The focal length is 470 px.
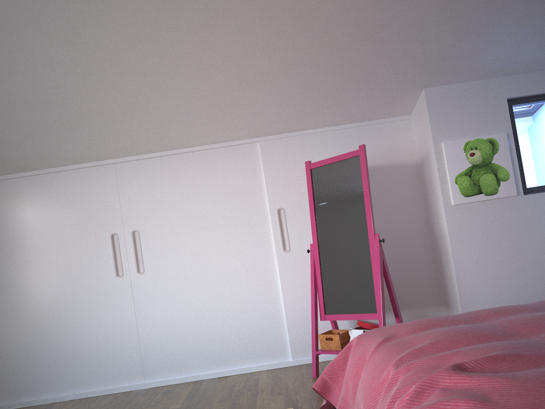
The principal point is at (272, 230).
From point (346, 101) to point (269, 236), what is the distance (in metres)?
1.14

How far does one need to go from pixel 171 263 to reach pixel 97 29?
181 cm

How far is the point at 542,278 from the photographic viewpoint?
3.23 metres

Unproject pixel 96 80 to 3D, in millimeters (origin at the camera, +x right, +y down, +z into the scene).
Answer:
(-999, -850, 2676)

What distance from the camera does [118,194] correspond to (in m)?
3.64

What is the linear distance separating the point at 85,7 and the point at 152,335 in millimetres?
2320

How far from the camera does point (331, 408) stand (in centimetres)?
245

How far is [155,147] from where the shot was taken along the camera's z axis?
139 inches

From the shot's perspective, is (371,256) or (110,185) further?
(110,185)

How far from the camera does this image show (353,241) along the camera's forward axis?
3139mm

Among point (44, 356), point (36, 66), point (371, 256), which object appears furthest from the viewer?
point (44, 356)

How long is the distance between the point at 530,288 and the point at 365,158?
1461mm

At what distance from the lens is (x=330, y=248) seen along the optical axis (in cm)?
326

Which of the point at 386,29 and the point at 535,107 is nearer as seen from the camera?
the point at 386,29

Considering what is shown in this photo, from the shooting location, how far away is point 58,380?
11.7 feet

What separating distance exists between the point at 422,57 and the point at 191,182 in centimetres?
185

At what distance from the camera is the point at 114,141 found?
336 centimetres

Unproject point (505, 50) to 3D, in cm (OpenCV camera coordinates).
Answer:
(148, -114, 299)

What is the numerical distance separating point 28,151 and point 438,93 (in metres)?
2.90

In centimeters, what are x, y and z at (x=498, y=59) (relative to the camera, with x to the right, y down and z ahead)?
(148, -111, 308)

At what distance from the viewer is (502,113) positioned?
10.8ft

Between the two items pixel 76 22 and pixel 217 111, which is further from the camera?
pixel 217 111

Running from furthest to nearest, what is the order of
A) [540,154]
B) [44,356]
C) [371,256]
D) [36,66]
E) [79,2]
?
[44,356] > [540,154] > [371,256] > [36,66] > [79,2]
